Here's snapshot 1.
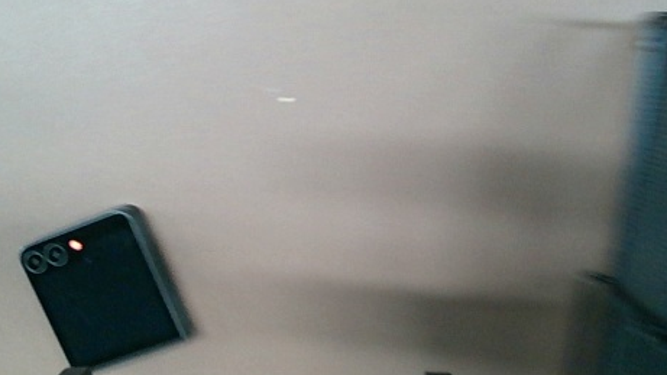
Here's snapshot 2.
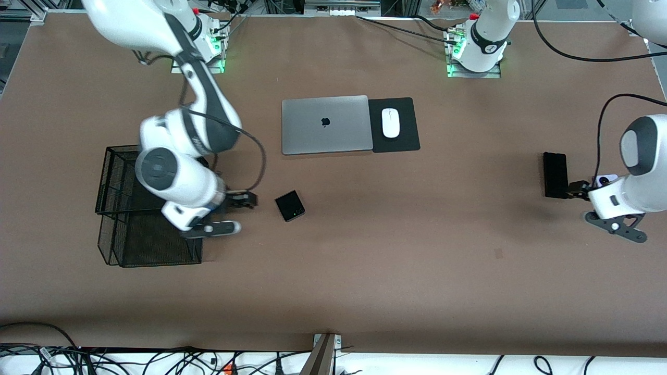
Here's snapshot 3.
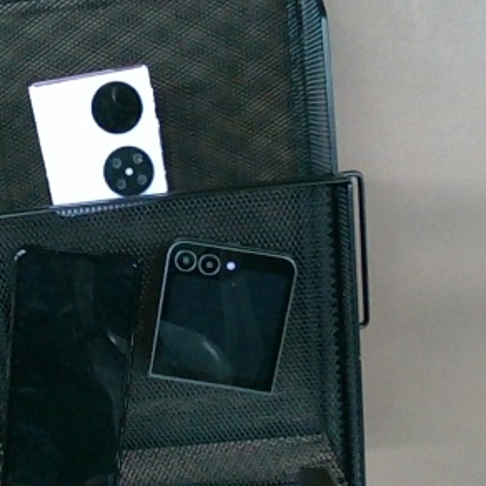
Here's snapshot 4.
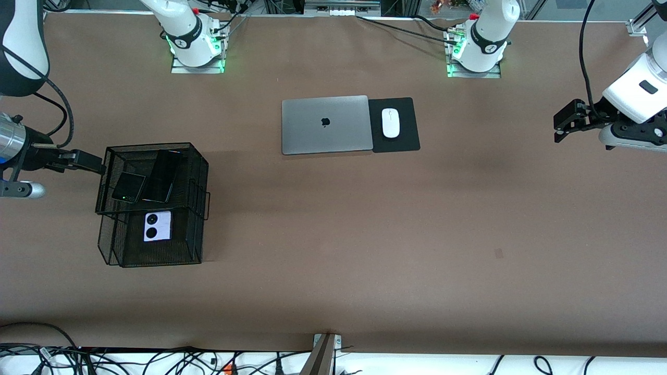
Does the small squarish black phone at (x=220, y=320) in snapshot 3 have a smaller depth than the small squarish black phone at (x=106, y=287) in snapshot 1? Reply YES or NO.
NO
